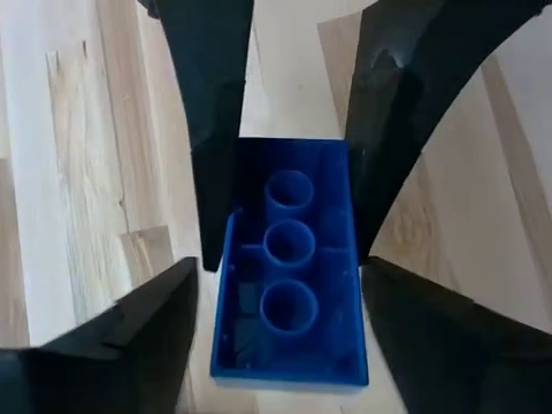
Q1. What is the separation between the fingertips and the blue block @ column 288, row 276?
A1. Approximately 0.7in.

